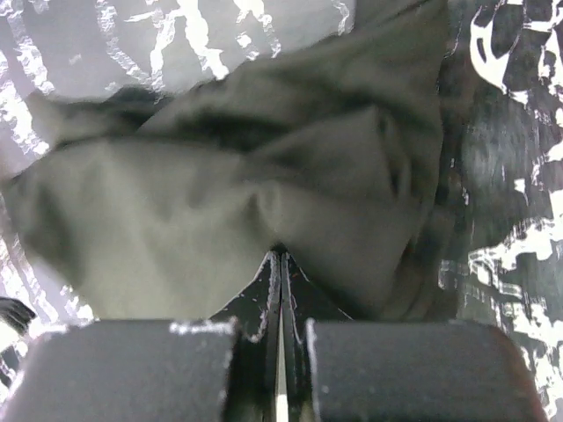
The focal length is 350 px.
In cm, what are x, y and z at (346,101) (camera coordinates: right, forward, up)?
(2.6, 14.7, 4.8)

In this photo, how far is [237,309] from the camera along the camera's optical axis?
0.086m

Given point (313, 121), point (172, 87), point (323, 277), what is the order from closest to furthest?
point (323, 277)
point (313, 121)
point (172, 87)

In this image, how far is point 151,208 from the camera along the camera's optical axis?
0.153 m

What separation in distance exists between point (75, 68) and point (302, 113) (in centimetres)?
16.3

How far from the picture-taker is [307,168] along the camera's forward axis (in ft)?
0.475

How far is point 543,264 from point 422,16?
0.126 metres

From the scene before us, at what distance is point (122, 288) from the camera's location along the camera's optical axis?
0.611ft

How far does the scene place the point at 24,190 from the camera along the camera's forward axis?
17.6 cm

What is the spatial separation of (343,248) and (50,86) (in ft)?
0.755

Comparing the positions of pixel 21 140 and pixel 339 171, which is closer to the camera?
pixel 339 171

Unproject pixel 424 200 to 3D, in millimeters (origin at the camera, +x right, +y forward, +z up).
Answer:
(61, 150, 6)

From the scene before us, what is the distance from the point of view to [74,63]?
217mm

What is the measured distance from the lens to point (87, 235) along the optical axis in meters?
0.181

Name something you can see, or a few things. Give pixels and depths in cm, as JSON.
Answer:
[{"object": "cloth", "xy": [220, 176], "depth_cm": 14.3}]

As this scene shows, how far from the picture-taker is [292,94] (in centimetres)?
15.0

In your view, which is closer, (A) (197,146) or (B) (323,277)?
(B) (323,277)

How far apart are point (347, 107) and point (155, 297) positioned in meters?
0.131
